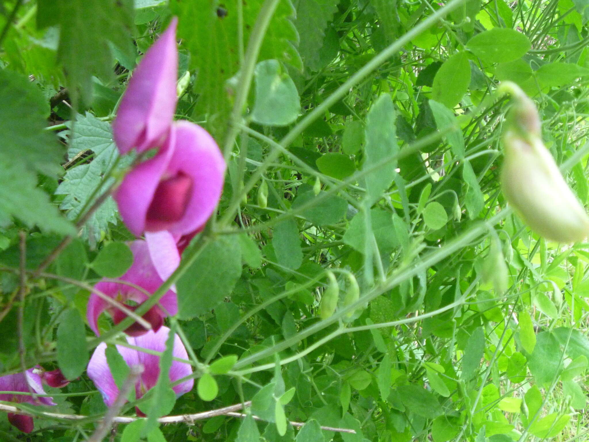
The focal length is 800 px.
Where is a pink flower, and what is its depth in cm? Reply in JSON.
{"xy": [149, 97], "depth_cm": 12.2}
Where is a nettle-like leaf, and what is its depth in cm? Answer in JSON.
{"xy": [91, 173], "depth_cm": 24.8}
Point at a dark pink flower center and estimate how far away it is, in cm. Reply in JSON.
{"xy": [169, 202], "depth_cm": 12.8}
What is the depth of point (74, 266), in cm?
15.5
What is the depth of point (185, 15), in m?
0.155
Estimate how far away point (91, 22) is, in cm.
13.0
